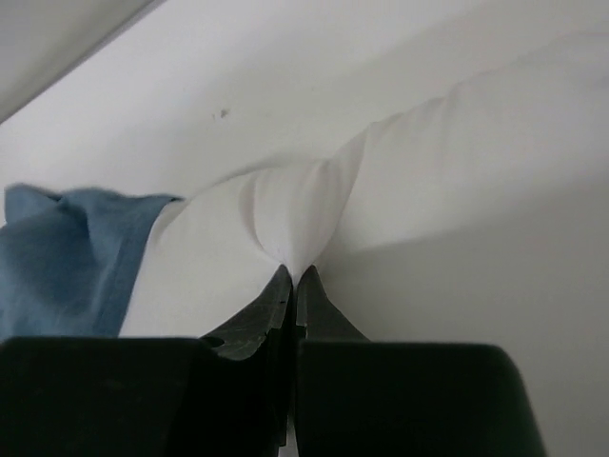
> Can you tell how far the spot at pixel (304,270) is from the camera?
(A) 0.287 meters (B) 0.415 meters (C) 0.199 meters (D) 0.137 meters
D
> What's the extra depth of the spot at pixel (547,208) beyond the spot at pixel (245,323)?
(A) 0.124 meters (B) 0.031 meters (C) 0.062 meters
A
> What's the camera depth reading for the spot at pixel (555,88)?
(A) 0.361 meters (B) 0.121 meters (C) 0.209 meters (D) 0.070 meters
C
